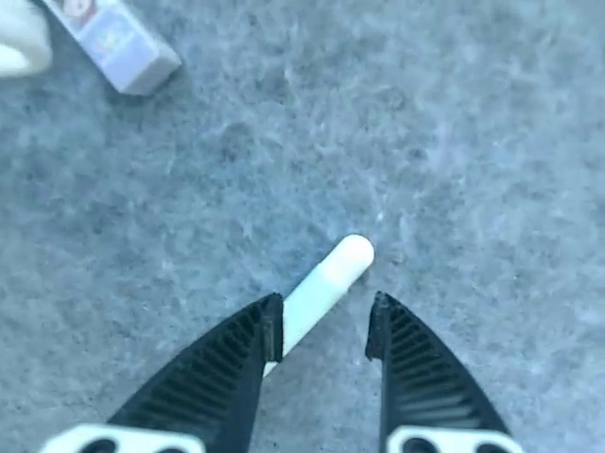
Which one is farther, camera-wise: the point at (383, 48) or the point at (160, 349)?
The point at (160, 349)
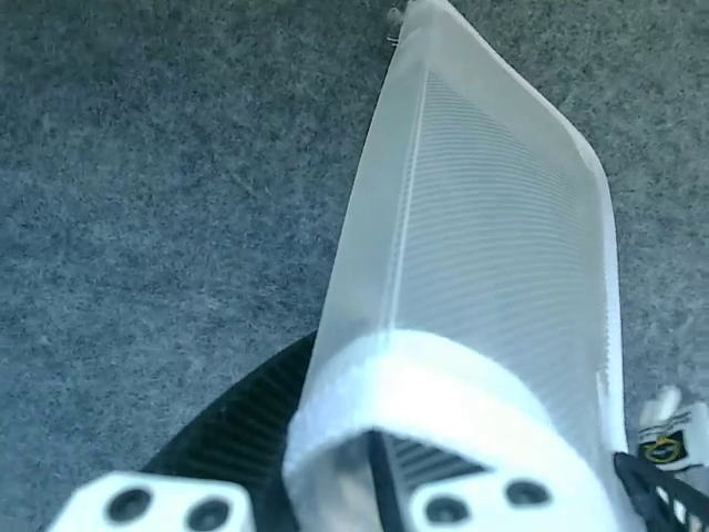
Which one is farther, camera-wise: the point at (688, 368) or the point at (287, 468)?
The point at (688, 368)
